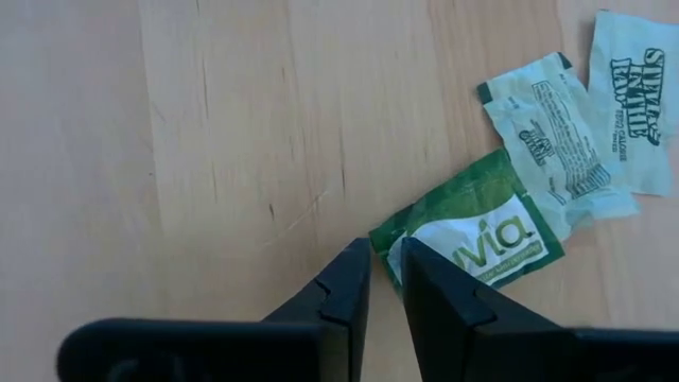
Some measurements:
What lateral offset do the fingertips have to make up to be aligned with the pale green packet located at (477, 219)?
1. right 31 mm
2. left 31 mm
1.
